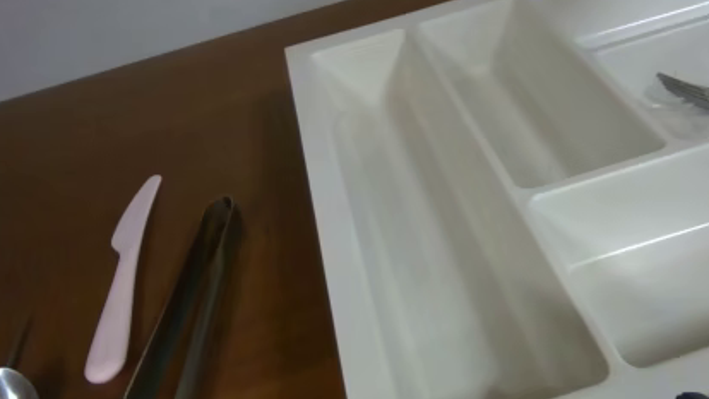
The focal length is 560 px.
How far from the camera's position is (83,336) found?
322mm

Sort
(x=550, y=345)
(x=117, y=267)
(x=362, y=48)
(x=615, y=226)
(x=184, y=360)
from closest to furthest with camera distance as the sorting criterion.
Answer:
(x=550, y=345) → (x=615, y=226) → (x=184, y=360) → (x=117, y=267) → (x=362, y=48)

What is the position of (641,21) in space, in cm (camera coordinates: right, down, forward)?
(22.5, -14.0, 42.2)

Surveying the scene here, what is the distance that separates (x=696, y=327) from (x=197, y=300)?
0.26 metres

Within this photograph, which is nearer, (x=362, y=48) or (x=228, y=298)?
(x=228, y=298)

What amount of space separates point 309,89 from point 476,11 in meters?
0.14

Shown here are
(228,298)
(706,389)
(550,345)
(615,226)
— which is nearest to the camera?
(706,389)

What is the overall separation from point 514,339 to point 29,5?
1.766 feet

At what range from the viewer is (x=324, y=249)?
0.24m

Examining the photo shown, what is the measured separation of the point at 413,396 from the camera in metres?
0.24

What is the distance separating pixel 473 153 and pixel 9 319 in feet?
0.96

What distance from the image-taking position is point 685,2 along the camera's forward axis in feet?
1.37

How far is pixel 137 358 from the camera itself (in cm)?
30.1

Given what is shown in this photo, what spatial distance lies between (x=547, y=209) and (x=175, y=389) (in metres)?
0.20

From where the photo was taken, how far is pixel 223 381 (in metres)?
0.28

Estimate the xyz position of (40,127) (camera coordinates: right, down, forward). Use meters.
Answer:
(-0.284, -0.064, 0.536)

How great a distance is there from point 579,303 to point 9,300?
34.1 centimetres

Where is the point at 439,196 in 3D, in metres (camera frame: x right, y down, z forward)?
(0.052, -0.002, 0.332)

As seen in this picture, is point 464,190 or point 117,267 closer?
point 464,190

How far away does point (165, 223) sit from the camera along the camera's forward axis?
15.00 inches

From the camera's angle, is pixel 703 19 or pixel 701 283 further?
pixel 703 19

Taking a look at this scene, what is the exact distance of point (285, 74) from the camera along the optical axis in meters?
0.50

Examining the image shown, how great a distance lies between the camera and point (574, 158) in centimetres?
32.6
